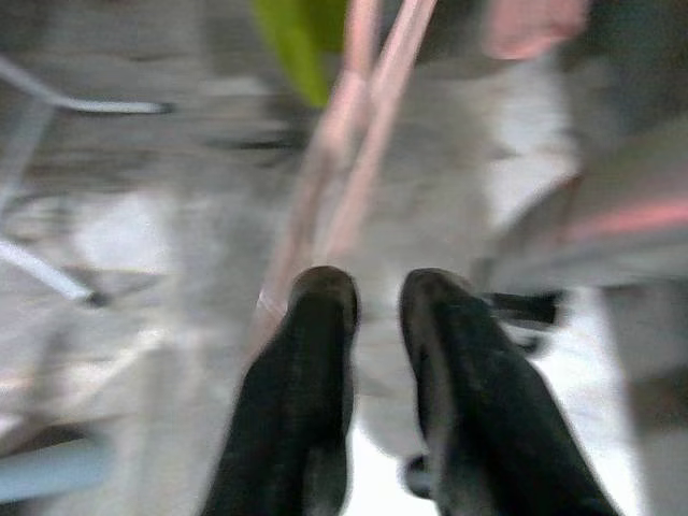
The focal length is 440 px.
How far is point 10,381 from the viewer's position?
0.885 m

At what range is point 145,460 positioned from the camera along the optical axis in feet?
2.686

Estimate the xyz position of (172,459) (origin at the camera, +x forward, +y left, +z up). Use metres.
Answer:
(0.815, 0.329, -0.378)

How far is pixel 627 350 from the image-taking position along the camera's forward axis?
823mm

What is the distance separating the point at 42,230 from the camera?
971 millimetres

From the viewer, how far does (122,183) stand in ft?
3.239

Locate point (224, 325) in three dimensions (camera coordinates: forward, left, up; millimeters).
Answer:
(866, 246, -135)

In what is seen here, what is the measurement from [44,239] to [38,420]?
382mm

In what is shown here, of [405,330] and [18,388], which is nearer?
[405,330]

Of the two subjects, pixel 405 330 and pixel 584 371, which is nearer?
pixel 405 330

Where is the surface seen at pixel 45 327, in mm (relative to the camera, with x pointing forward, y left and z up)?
(907, 630, -147)

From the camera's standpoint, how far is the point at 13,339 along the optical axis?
0.908 metres

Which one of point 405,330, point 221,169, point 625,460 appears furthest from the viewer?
point 221,169

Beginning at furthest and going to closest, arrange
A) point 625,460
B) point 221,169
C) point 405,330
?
point 221,169 → point 625,460 → point 405,330

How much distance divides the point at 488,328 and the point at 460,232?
2.749ft

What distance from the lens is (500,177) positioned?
0.906m

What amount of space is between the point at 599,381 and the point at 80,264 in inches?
41.93

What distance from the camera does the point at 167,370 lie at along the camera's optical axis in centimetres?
85.5

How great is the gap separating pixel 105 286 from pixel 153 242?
0.434 ft

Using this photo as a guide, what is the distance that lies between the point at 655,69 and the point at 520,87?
0.255 m

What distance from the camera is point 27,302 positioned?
92.6 centimetres

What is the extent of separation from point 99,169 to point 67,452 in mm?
602
